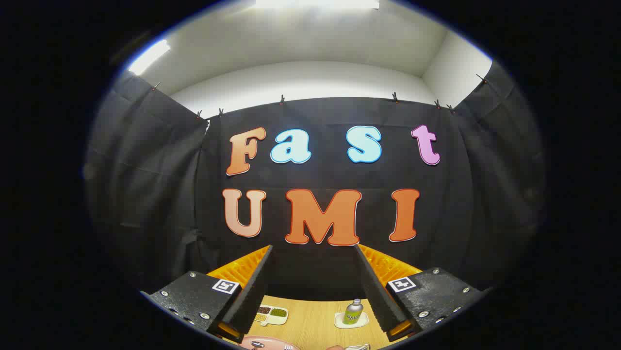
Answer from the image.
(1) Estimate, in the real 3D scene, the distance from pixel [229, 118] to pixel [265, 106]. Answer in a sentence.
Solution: The Euclidean distance from pixel [229, 118] to pixel [265, 106] measures 12.3 inches.
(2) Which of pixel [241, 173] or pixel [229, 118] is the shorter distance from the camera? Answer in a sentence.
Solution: Between pixel [241, 173] and pixel [229, 118], the one that comes first in depth is pixel [241, 173].
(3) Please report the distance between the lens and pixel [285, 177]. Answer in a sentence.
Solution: The camera is separated from pixel [285, 177] by 32.1 inches.
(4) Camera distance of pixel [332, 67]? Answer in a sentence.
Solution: Relative to the camera, pixel [332, 67] sits at a depth of 41.7 inches.
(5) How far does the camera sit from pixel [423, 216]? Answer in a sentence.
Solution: The camera is separated from pixel [423, 216] by 25.7 inches.
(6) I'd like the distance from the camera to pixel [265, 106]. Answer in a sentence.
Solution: The z-distance from the camera to pixel [265, 106] is 38.4 inches.
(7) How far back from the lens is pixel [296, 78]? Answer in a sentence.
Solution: Looking through the camera, pixel [296, 78] is about 41.9 inches away.
